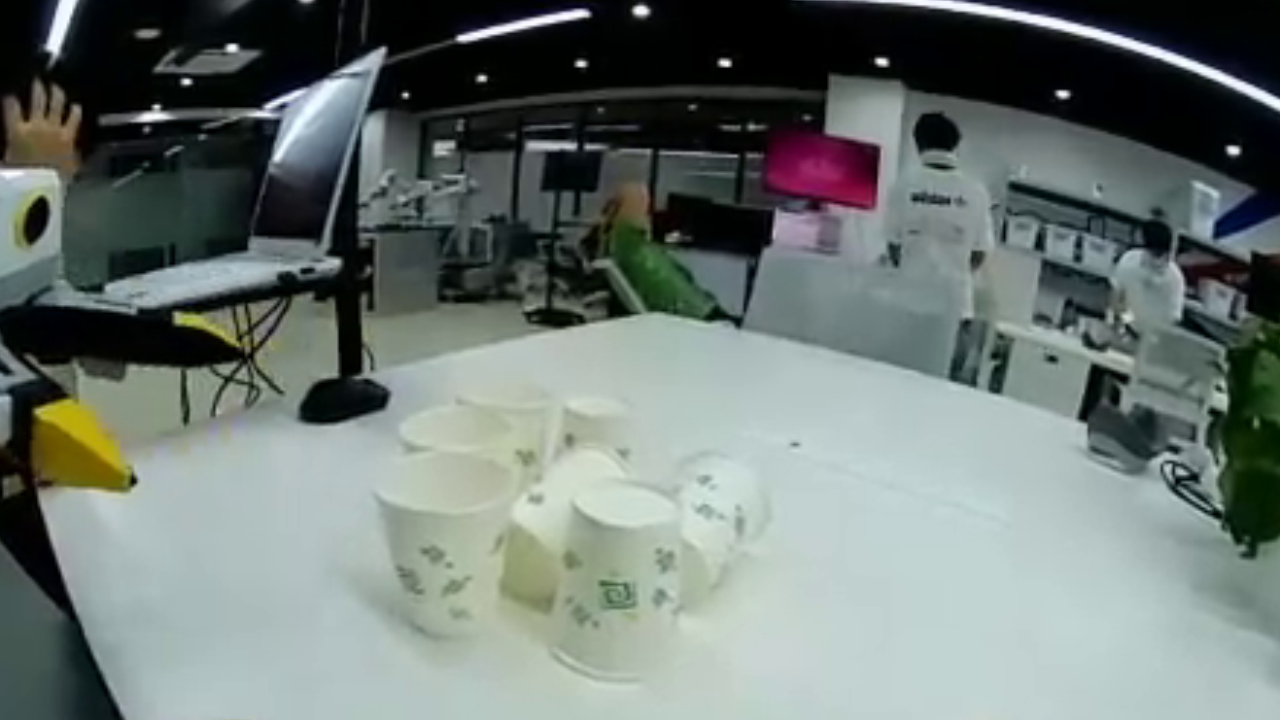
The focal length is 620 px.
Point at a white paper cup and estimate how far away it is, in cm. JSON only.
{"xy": [543, 511], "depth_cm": 34.0}
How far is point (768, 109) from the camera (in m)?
4.59
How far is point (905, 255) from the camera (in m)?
2.13
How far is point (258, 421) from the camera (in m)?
0.58
